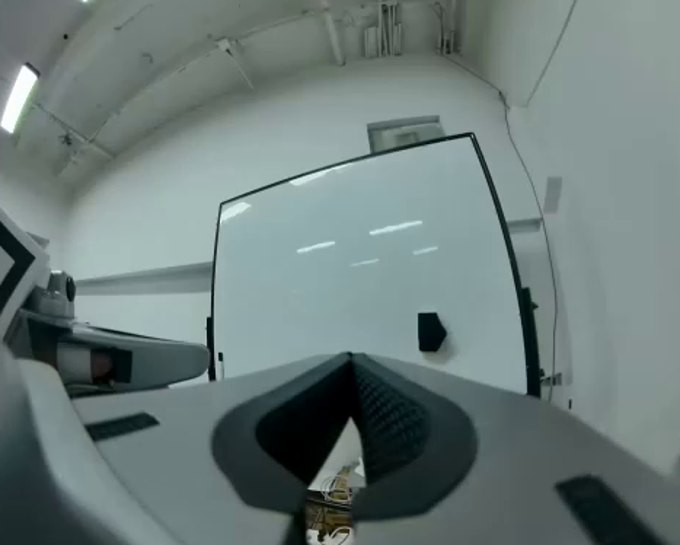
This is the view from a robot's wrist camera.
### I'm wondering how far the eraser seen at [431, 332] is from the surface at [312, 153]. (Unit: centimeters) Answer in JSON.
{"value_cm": 120}

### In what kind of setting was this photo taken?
An indoor room with pale walls

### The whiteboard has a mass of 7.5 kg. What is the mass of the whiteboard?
7.5 kg

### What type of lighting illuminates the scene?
Artificial overhead lighting

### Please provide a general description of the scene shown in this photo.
A large, dark-framed whiteboard stands in a room with pale walls, with a dark, angular object against its surface. The grey and black jaws of a gripper occupy the foreground, and part of another pale device is visible at the left. Pipes and a bright light fixture can be seen overhead.

